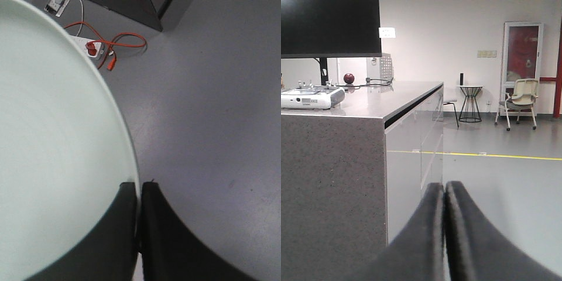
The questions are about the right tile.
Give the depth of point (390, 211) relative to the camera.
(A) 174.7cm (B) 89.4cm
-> B
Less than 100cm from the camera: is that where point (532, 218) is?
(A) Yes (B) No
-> B
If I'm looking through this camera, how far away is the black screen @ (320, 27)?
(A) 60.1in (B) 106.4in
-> A
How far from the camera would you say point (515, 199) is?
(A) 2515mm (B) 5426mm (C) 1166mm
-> A
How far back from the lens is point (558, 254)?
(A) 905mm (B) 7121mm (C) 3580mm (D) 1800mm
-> D
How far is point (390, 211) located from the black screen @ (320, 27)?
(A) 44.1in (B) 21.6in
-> A
